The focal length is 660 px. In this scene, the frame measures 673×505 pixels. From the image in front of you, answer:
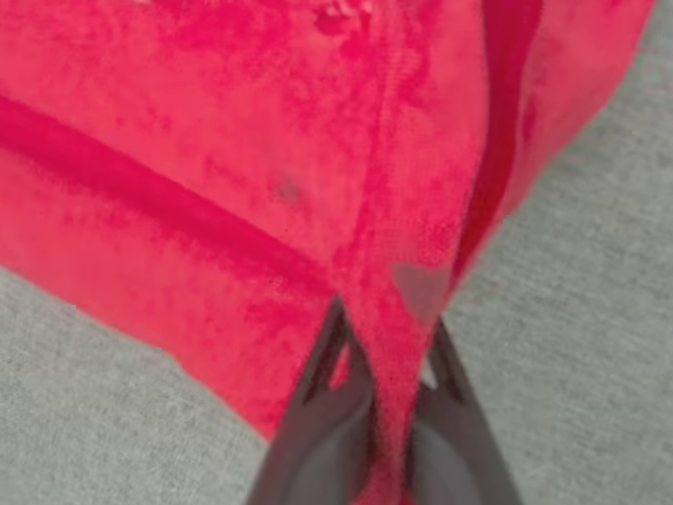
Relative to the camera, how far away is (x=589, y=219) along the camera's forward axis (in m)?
0.147

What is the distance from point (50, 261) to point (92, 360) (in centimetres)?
3.0

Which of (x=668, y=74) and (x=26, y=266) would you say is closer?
(x=668, y=74)

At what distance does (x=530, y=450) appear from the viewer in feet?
0.516

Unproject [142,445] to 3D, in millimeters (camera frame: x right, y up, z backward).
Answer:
(-54, -53, -182)

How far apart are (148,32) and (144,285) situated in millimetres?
60

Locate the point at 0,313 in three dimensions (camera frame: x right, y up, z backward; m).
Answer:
(-0.093, -0.017, -0.185)

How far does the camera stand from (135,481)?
18.6 centimetres

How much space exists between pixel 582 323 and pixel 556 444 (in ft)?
0.101

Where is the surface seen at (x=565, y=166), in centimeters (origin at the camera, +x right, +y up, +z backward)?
(5.2, 2.0, -14.7)

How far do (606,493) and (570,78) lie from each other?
99 millimetres

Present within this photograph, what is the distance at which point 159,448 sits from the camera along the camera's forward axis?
181 mm

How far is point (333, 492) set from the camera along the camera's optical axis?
2.69 inches

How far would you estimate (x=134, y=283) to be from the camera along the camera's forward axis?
162 mm

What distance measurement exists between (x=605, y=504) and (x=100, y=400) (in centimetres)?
13.6

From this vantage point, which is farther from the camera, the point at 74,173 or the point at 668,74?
the point at 74,173

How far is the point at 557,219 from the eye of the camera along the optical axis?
0.487ft

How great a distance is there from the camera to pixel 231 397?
0.522ft

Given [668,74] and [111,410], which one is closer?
[668,74]

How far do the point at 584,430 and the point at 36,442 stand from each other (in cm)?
15.2

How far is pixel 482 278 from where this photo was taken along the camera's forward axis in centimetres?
15.3
